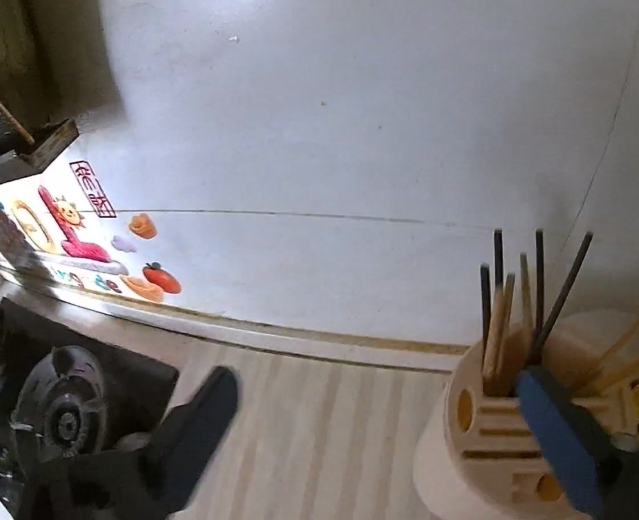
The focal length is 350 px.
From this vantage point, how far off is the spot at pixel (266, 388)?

410 millimeters

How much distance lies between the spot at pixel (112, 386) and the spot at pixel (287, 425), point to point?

278 millimeters

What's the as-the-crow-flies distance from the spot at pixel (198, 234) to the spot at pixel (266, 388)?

207 millimeters

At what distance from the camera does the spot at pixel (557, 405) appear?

76 millimeters

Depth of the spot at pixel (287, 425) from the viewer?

375 millimeters

